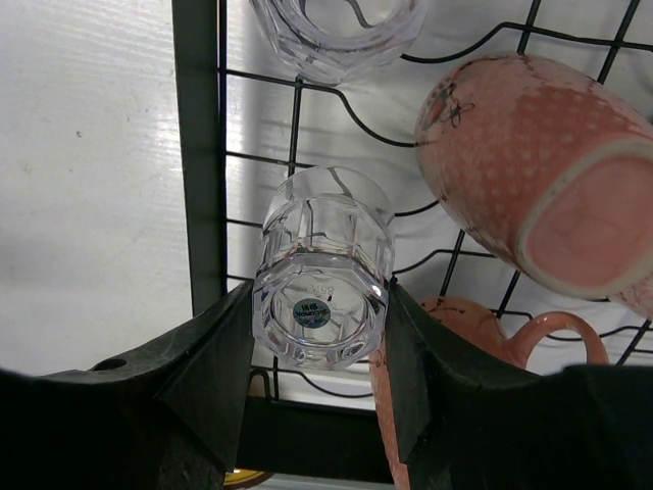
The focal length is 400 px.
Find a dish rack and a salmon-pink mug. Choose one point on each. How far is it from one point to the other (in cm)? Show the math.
Dish rack: pixel (200, 50), depth ≈ 14.3 cm
Salmon-pink mug: pixel (536, 158), depth ≈ 10.2 cm
Gap across the image ≈ 11.0 cm
Depth gap = 14.3 − 10.2 = 4.1 cm
Distance = √(gap across the image² + depth gap²) = √(11.0² + 4.1²) = 11.7 cm
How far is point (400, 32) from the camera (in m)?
0.167
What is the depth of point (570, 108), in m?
0.105
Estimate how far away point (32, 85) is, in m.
0.196
